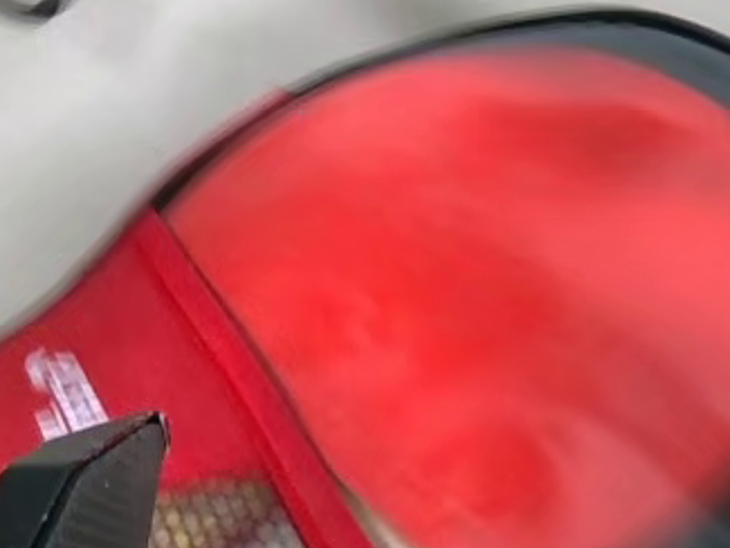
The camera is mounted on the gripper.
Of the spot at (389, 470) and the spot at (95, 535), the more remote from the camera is the spot at (389, 470).
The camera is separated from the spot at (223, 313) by 18.4 centimeters.
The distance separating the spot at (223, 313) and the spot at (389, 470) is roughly 5.0 centimeters.
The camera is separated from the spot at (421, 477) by 15.8 centimeters.
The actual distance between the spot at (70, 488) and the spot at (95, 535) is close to 0.7 centimeters.
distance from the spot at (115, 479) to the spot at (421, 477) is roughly 8.3 centimeters
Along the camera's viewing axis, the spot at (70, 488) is 7.3 centimeters out.
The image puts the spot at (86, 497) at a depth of 7.6 centimeters.
